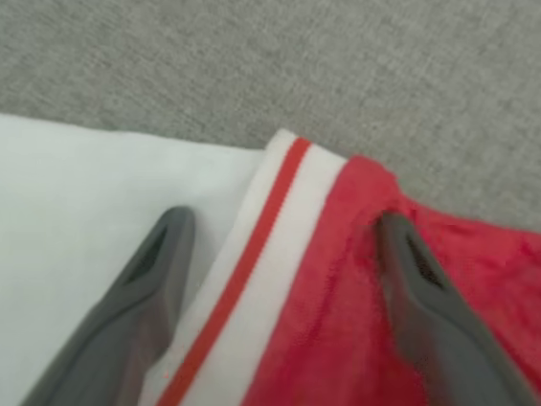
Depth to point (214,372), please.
About 8.7 cm
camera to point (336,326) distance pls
About 9.2 cm
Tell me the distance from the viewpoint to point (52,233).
About 9.4 cm
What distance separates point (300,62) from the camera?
About 10.4 cm
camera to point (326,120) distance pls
About 10.2 cm
